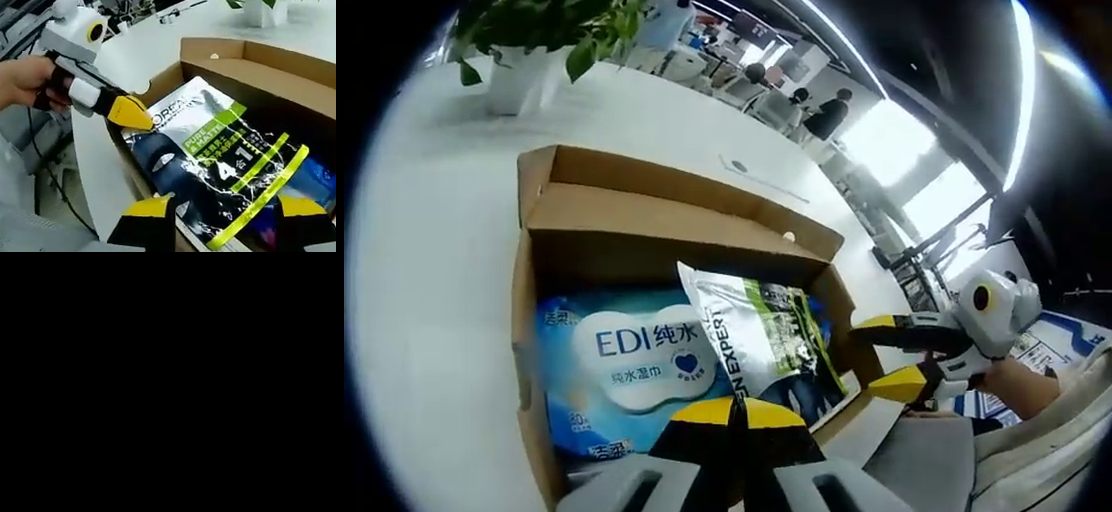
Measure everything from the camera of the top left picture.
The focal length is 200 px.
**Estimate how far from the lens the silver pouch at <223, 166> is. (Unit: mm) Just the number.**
161

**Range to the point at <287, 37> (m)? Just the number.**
0.416

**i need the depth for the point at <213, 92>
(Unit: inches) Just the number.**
8.7

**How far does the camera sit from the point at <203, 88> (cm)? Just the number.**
23.1

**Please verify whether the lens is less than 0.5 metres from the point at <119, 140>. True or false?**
True.

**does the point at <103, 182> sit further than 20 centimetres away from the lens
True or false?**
True.

